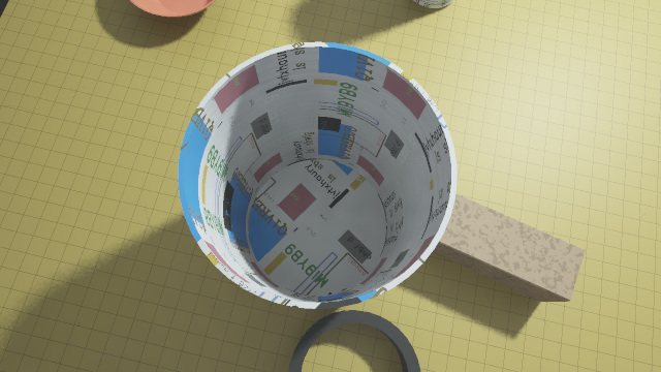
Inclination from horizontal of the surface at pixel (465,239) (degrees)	0
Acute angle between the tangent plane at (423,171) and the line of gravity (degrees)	1
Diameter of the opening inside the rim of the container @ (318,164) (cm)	12
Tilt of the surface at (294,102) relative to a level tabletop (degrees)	89
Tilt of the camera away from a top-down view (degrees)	15
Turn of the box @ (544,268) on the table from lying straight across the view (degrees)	24
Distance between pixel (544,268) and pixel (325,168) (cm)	18
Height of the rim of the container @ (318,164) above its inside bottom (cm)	16
